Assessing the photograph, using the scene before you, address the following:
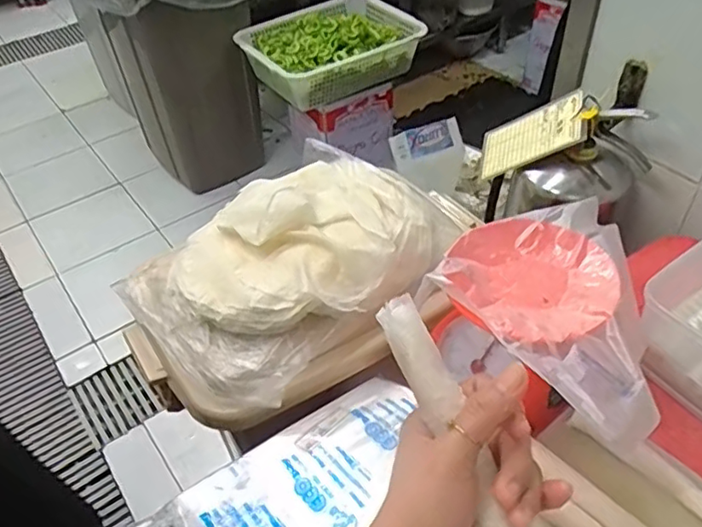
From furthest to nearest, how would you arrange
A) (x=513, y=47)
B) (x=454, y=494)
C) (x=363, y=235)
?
(x=513, y=47) → (x=363, y=235) → (x=454, y=494)

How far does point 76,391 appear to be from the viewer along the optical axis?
1.46 m

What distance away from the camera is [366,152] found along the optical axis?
178.3cm

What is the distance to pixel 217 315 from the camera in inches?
27.70

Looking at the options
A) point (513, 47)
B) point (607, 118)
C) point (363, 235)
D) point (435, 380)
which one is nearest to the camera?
point (435, 380)

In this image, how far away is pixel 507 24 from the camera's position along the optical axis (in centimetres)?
256.2

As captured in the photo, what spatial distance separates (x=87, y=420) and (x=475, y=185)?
1066 mm

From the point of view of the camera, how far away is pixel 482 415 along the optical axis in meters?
0.31

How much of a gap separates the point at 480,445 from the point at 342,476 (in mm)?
327

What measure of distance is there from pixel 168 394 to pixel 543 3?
191.0 centimetres

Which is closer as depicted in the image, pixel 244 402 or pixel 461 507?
pixel 461 507

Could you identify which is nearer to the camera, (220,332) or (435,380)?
(435,380)

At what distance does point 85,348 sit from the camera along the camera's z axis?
1.57 meters

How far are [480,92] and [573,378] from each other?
2009 millimetres

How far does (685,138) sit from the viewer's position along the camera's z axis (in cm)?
87.4

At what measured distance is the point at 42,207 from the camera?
6.644ft

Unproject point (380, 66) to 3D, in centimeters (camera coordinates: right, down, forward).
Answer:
(7.9, -52.6, 160.5)

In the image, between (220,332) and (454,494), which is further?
(220,332)

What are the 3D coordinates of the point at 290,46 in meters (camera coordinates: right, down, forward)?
(-0.159, -0.574, 1.584)

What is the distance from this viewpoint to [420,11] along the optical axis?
88.39 inches

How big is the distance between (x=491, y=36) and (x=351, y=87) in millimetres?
1227

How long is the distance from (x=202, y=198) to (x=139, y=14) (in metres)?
0.66

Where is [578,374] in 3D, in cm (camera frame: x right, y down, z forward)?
(19.5, 9.5, 51.8)
